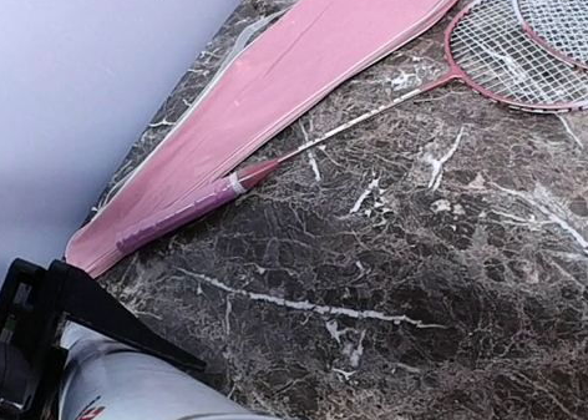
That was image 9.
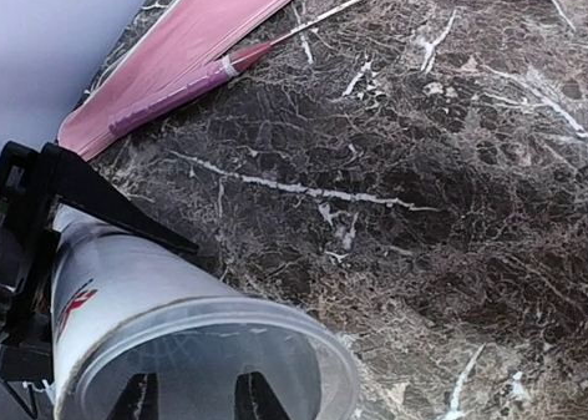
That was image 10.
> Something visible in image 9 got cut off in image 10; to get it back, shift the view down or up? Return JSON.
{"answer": "up"}
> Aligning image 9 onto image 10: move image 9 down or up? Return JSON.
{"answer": "up"}
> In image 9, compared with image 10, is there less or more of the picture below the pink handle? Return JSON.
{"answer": "less"}
